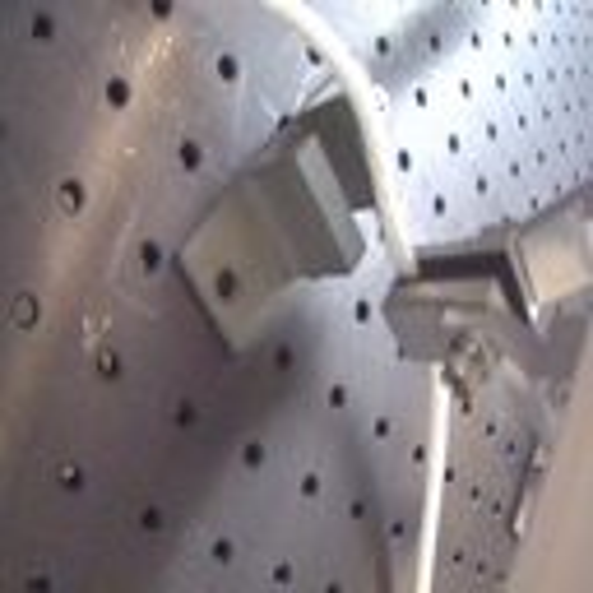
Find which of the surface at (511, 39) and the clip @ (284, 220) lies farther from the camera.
surface at (511, 39)
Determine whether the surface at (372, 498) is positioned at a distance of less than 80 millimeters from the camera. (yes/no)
No
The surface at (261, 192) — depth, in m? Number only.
0.130
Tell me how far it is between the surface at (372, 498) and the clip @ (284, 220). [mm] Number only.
84
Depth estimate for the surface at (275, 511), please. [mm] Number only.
142
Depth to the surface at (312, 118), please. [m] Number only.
0.136
